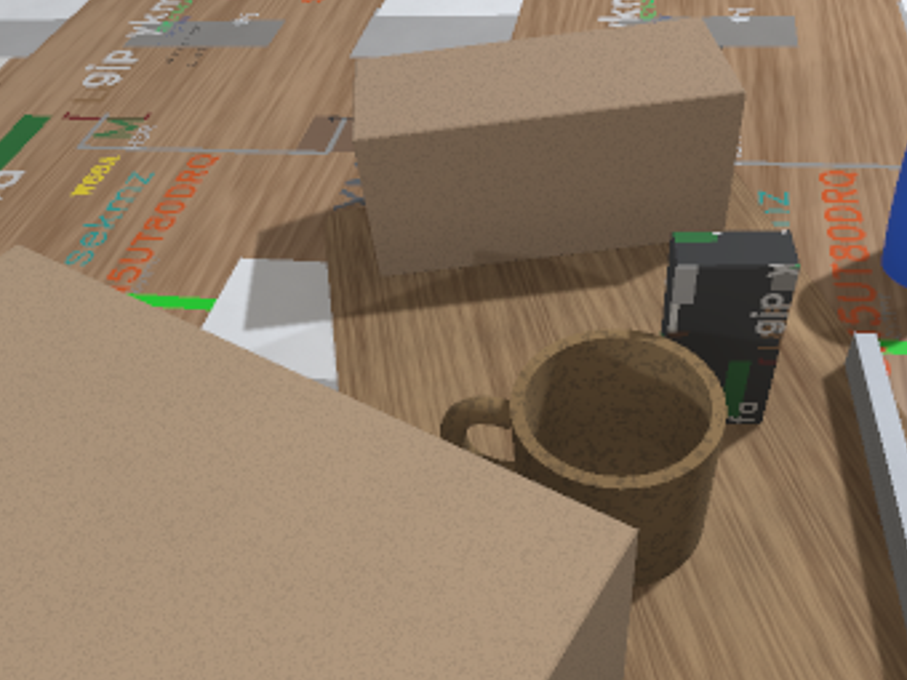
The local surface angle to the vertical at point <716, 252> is 89 degrees.
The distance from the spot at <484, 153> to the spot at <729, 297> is 14.2 centimetres.
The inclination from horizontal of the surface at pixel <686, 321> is 90 degrees.
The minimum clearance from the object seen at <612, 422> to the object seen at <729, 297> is 1.1 centimetres.
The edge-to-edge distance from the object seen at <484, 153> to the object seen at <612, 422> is 11.9 centimetres.
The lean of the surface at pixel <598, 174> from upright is 0 degrees.
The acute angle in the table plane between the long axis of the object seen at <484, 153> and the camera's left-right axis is 4 degrees.
